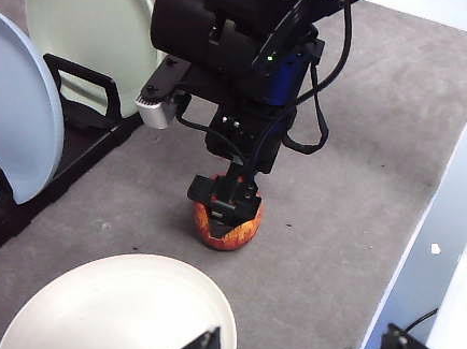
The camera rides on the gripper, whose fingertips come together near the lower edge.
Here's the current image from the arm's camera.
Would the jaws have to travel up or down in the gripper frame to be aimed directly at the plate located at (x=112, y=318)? Down.
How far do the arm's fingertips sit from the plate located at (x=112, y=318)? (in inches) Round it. 15 in.
